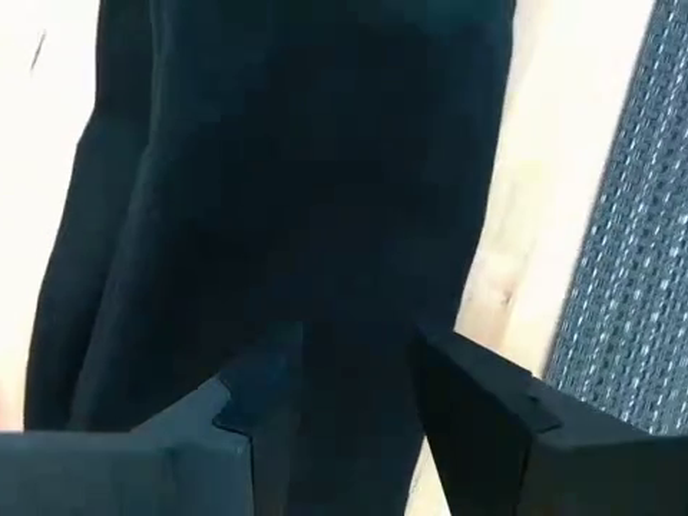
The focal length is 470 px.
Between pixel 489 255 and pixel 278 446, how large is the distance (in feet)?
0.330

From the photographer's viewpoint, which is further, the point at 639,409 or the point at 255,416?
the point at 639,409

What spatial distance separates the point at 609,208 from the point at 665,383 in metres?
0.056

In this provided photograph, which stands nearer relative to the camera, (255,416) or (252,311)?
(255,416)

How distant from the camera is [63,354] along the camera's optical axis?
0.153 meters

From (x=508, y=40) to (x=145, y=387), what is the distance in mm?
161

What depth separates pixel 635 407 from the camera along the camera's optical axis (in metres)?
0.146

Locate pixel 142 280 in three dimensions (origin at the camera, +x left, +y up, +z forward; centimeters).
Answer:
(6.5, -0.7, 14.6)

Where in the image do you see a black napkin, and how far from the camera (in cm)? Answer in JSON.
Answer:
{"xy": [283, 187], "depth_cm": 14.8}

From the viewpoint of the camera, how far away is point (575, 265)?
0.490 ft

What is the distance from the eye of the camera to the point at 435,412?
91 mm

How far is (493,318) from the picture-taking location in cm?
15.0

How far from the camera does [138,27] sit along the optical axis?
15.9 centimetres

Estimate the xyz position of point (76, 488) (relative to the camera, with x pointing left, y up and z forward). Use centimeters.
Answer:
(2.0, -1.8, 3.4)

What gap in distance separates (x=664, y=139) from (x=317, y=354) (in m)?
0.127

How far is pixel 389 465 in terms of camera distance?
14.5 centimetres

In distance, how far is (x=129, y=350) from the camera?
14.6 centimetres
